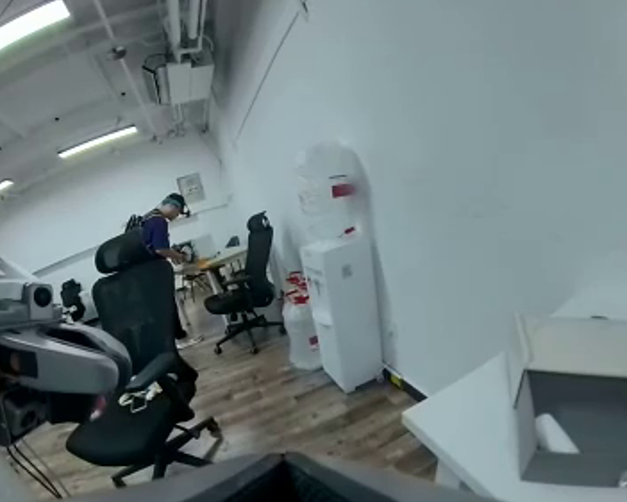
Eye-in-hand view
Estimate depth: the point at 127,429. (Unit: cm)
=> roughly 72 cm
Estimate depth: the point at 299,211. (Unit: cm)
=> roughly 217 cm
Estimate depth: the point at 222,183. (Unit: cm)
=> roughly 503 cm
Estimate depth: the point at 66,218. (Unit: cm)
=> roughly 387 cm
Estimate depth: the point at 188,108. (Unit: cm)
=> roughly 403 cm
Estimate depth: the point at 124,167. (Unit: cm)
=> roughly 429 cm
